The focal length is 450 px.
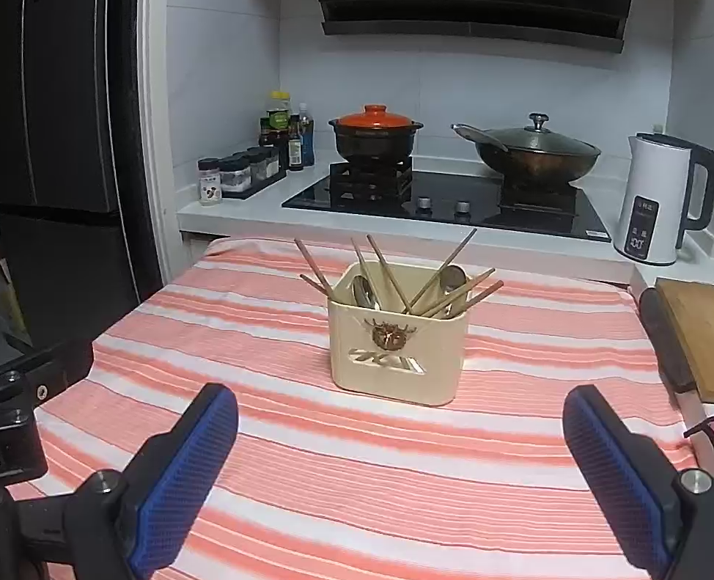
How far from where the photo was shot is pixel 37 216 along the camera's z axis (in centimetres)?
120.1

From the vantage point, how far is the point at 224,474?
44.1 cm

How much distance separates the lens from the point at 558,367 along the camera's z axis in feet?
1.900

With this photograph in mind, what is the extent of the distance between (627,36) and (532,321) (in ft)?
3.270

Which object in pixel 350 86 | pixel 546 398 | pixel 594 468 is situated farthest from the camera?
pixel 350 86

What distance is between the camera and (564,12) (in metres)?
0.941

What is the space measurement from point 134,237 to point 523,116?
1154mm

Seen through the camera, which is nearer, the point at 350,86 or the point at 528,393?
the point at 528,393

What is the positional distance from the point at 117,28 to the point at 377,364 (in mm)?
926

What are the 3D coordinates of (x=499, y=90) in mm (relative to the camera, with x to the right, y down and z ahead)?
(422, -599, 1213)

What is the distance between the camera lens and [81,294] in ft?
4.084

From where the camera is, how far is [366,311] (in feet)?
1.654

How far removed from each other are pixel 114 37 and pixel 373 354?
0.915 metres

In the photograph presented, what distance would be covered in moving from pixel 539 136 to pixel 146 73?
0.925m

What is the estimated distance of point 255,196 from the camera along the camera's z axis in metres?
1.147

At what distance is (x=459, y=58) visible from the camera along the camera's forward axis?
1.206 metres

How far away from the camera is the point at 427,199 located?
3.271ft

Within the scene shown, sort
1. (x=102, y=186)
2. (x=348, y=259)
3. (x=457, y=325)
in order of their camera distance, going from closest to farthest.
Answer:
(x=457, y=325), (x=348, y=259), (x=102, y=186)

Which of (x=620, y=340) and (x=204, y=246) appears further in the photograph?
(x=204, y=246)

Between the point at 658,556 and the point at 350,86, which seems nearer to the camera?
the point at 658,556

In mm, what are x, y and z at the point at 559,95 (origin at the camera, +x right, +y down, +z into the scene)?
(599, -578, 1158)

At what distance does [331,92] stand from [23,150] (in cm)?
106.2

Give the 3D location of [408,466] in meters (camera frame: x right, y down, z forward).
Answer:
(0.052, 0.188, 0.452)
